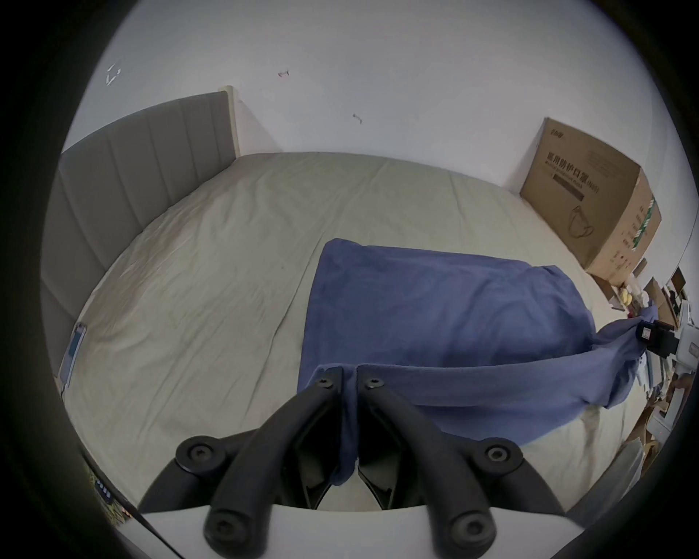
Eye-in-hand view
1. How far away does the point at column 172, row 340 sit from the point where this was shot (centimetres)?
About 21.2 cm.
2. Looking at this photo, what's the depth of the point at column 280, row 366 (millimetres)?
About 214 mm.
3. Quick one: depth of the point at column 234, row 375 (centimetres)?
About 19.9 cm.
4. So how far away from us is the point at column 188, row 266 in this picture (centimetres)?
About 30.5 cm.
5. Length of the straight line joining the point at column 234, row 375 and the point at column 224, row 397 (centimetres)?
About 3.0 cm.
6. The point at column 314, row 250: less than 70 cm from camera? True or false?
True.
